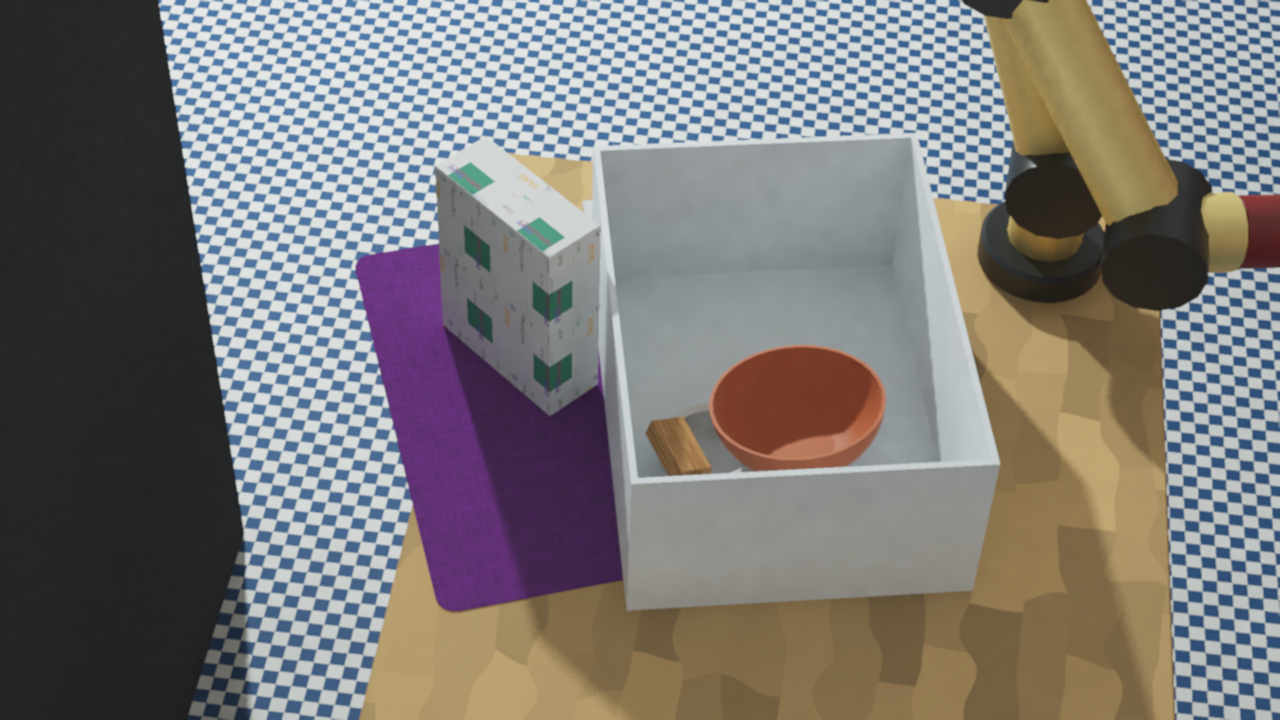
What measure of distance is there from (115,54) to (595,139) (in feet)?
4.360

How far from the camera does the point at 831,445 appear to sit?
205.7 cm

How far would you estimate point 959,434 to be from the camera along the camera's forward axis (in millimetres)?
1998

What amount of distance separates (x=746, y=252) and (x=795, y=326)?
0.293 ft

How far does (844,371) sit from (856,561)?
200 mm

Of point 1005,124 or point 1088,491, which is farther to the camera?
point 1005,124

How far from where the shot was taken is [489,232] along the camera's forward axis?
203.1 cm

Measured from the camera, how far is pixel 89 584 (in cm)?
227.4

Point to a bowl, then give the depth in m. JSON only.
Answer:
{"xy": [798, 408], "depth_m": 2.092}

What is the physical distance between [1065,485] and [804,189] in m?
0.368

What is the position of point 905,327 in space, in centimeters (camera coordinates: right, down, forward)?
(25.3, -3.1, 220.7)

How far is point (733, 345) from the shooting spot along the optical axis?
7.171 feet

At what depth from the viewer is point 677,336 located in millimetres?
2192

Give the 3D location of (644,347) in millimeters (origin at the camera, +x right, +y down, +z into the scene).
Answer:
(4, -12, 2181)

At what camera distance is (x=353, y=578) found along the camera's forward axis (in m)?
2.871

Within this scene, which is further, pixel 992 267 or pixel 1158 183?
pixel 992 267

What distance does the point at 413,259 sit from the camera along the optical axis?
2.256 metres

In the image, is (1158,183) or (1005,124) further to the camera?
(1005,124)
